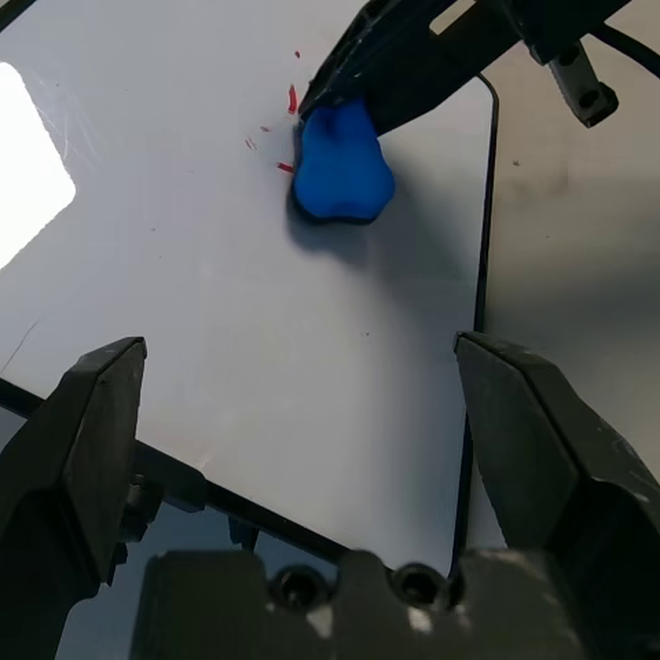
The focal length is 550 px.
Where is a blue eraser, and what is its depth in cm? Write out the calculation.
Position in the image: (344, 182)
Endpoints: (343, 105), (343, 220)
Span in pixels = 220 - 105 = 115 px
Actual span ≈ 2.5 cm
Distance from the camera = focal length · actual span / span in pixels = 550 · 2.5 / 115 = 12.0 cm
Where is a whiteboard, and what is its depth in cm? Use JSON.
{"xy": [81, 195], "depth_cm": 8.6}
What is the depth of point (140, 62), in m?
0.103
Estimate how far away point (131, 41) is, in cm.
10.3
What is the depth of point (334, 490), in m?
0.092
